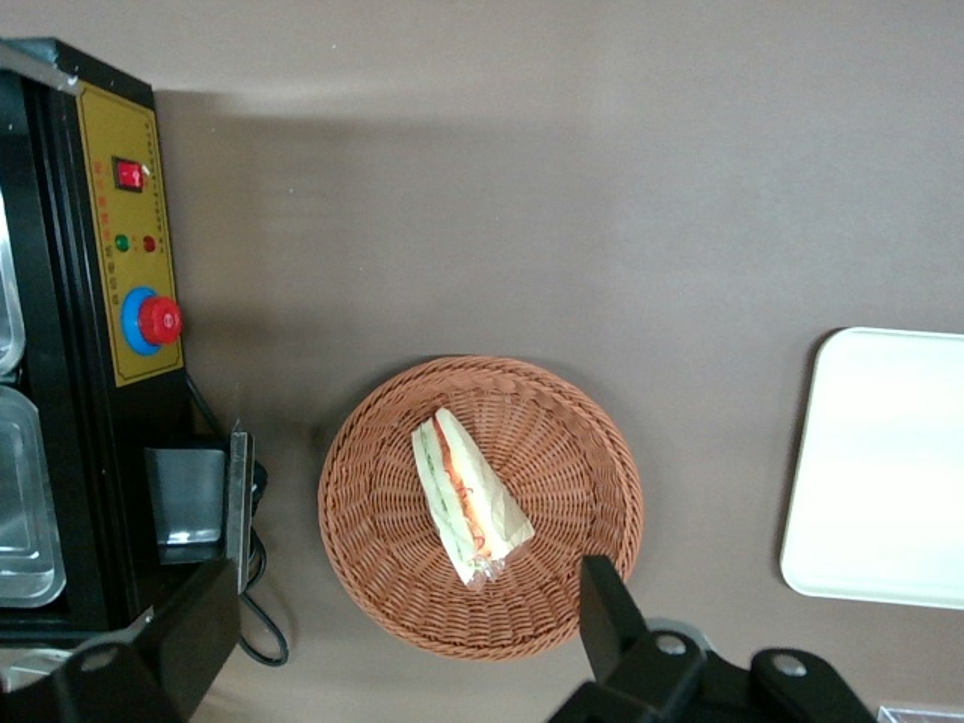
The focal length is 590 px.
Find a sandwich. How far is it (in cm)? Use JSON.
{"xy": [470, 497], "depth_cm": 47.9}
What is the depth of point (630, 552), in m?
0.52
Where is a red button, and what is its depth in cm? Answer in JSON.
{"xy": [152, 320], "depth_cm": 48.2}
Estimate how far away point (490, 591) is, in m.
0.59
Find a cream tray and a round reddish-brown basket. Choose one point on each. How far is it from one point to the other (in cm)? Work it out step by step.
Cream tray: at (881, 467), depth ≈ 55.0 cm
Round reddish-brown basket: at (377, 512), depth ≈ 57.7 cm
Difference in the image plane ≈ 48.5 cm
Depth difference = 57.7 - 55.0 = 2.7 cm
Straight-line distance = √(difference in the image plane² + depth difference²) = √(48.5² + 2.7²) = 48.6 cm
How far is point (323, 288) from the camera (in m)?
0.55
